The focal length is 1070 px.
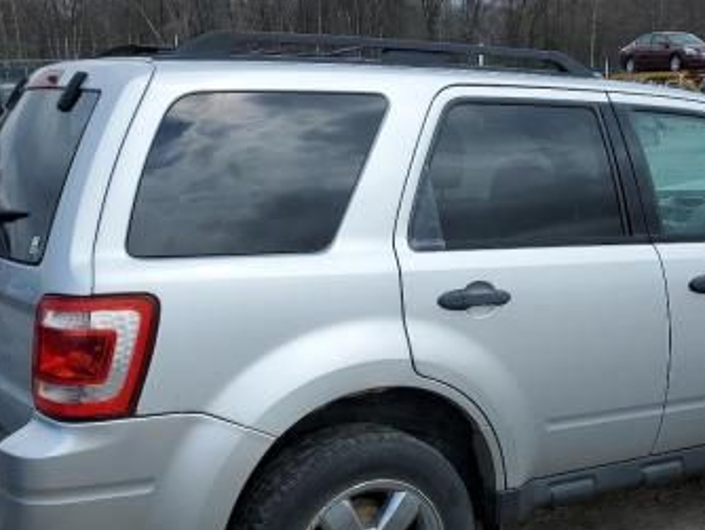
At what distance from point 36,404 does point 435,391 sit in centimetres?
112

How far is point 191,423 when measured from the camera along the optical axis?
2.91m

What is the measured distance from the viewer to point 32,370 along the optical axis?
2958 mm

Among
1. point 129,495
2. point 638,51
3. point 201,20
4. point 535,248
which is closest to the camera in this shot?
point 129,495

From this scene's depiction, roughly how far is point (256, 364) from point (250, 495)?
0.40m

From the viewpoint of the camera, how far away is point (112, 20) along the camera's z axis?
83387 millimetres

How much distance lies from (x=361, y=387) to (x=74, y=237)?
2.87 ft

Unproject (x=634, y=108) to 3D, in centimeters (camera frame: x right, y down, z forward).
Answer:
(101, -56, 381)

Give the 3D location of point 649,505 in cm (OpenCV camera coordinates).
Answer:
(129, 105, 452)

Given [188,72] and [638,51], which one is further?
[638,51]

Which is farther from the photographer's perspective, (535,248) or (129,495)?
(535,248)

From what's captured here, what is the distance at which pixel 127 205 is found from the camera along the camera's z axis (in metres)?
2.93

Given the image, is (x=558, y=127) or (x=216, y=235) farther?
(x=558, y=127)

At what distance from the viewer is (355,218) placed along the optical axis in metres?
3.18

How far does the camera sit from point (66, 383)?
2.86 metres

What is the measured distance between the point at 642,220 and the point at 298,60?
1297 millimetres

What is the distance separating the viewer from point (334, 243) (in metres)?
3.13

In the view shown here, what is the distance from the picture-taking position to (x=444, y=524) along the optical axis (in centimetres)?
331

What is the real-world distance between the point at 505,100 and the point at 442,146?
12.7 inches

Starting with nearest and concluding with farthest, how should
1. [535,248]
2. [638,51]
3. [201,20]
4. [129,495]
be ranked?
[129,495], [535,248], [638,51], [201,20]

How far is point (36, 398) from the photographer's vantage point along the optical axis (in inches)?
116

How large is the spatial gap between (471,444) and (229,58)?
1433 millimetres

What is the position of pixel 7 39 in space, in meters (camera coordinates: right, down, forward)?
(-24.44, -16.01, 80.96)
